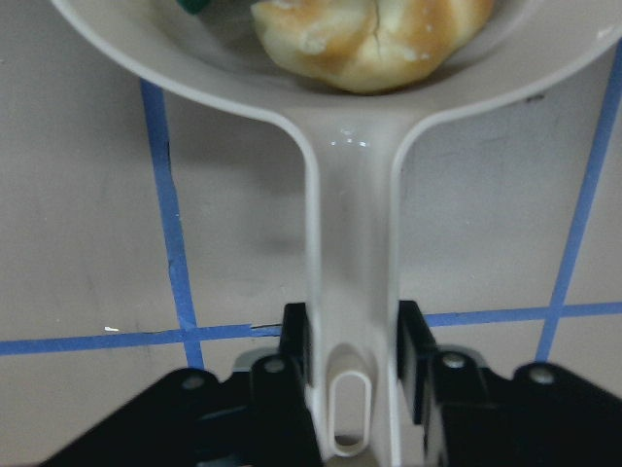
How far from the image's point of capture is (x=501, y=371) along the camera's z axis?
0.302 meters

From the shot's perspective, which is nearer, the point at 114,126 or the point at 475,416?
the point at 475,416

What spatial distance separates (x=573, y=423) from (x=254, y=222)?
18.2 centimetres

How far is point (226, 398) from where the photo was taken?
10.0 centimetres

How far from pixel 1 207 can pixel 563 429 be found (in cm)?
25.7

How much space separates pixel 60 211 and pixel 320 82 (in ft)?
0.501

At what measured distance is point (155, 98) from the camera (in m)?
0.219

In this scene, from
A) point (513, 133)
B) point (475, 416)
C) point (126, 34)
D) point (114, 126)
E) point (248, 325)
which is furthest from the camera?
point (248, 325)

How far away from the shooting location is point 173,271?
251 millimetres

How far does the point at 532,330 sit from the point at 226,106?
25.0 centimetres

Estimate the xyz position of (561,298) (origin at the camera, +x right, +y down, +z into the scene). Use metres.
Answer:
(0.157, 0.042, 0.286)

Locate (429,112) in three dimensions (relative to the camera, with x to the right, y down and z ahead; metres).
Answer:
(0.036, -0.038, 0.144)

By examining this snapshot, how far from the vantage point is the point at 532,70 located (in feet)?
0.492

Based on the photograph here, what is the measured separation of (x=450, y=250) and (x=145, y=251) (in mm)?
173

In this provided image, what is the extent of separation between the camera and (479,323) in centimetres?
28.6

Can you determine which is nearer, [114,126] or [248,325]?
[114,126]

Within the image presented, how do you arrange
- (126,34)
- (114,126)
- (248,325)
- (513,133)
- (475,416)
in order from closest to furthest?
1. (475,416)
2. (126,34)
3. (114,126)
4. (513,133)
5. (248,325)

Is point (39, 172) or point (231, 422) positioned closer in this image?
point (231, 422)

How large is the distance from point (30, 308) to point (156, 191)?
3.93 inches

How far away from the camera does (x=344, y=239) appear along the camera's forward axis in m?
0.159

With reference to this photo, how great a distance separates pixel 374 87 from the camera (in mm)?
167

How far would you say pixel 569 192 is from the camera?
26.0 centimetres

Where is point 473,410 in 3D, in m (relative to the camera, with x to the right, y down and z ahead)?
(0.032, 0.035, 0.089)
